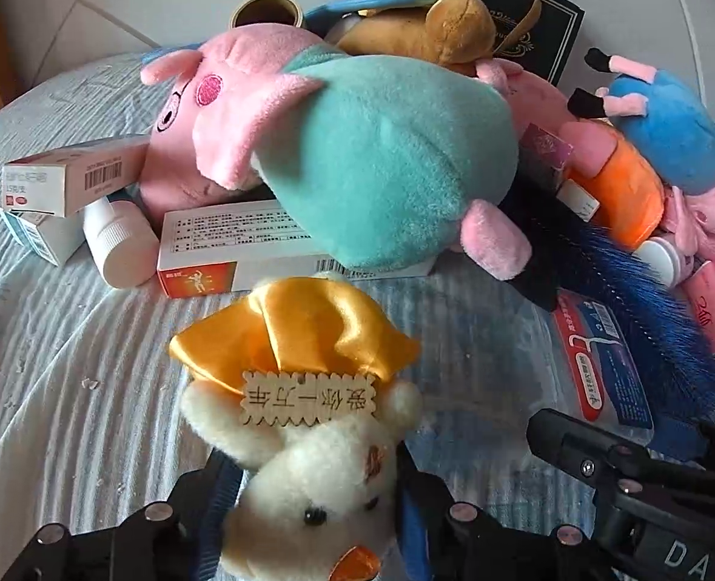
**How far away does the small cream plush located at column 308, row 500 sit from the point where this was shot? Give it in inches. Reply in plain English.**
From the viewpoint of this photo, the small cream plush located at column 308, row 500 is 3.0 in away.

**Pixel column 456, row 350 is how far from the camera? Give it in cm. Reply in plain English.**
Measured from the camera, pixel column 456, row 350 is 17.1 cm away.

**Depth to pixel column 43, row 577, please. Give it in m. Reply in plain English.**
The camera is separated from pixel column 43, row 577 by 0.035 m.

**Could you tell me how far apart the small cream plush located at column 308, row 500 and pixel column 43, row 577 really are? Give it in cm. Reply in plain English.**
The vector from the small cream plush located at column 308, row 500 to pixel column 43, row 577 has a length of 6.4 cm.

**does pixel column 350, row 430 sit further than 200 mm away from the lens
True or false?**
false

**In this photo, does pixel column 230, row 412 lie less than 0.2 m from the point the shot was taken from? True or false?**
true

